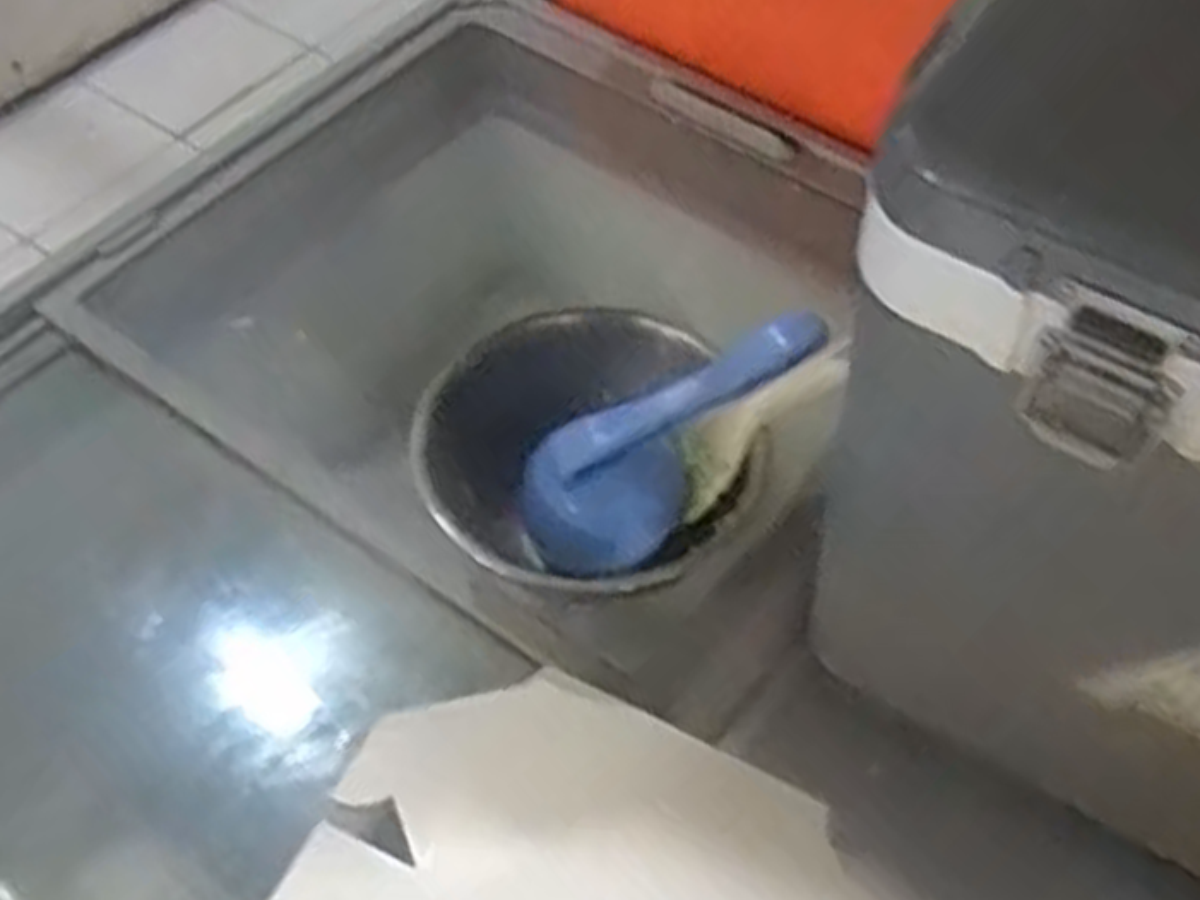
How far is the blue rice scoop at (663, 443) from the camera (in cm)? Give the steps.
Edges: (522, 524), (847, 362)
Physical span ≈ 20.4 cm
Span in pixels = √((847 - 522)² + (524 - 362)²) = 363 px
Focal length ≈ 1350 px
Depth = focal length × physical span / span in pixels = 1350 × 20.4 / 363 = 75.9 cm
